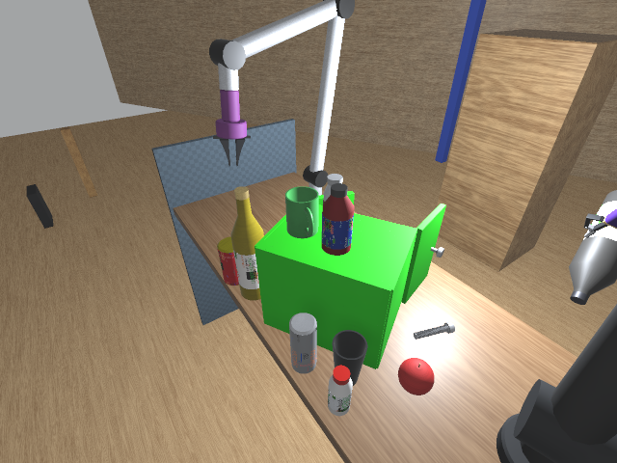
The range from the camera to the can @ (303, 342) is 0.63 meters.
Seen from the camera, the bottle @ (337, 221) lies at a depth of 0.60 meters.
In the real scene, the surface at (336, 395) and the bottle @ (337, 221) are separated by 0.31 meters, point to point.
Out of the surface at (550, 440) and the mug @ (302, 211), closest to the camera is the surface at (550, 440).
